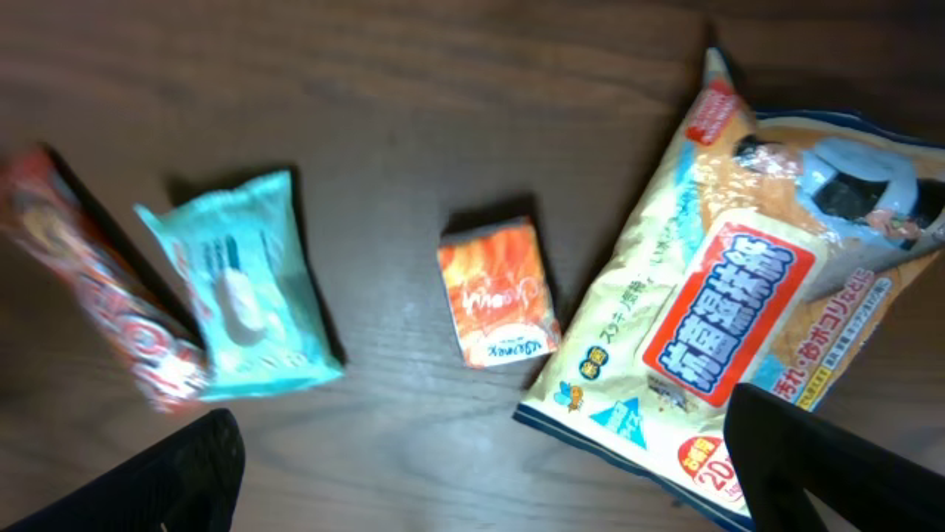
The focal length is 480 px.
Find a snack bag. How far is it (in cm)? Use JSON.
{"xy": [783, 235], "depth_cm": 21.8}
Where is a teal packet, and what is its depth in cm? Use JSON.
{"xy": [228, 237], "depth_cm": 25.2}
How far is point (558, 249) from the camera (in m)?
0.273
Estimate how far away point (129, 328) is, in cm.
27.6
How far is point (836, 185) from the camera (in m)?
0.200
